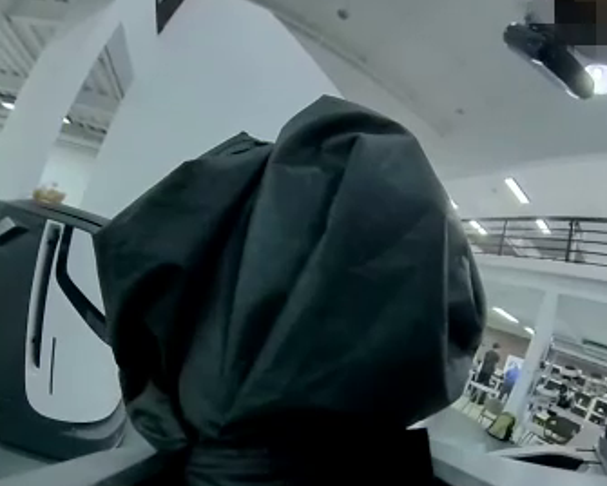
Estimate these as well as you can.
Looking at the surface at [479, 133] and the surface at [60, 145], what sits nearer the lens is the surface at [60, 145].
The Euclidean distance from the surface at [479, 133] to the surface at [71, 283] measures 7.23 m.
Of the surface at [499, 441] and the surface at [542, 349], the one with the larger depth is the surface at [542, 349].
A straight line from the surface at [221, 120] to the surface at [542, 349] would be 5.19 m long.
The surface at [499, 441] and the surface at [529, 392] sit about 0.99 m from each other.
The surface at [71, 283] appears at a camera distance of 0.80 m.
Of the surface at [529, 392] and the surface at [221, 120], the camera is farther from the surface at [529, 392].
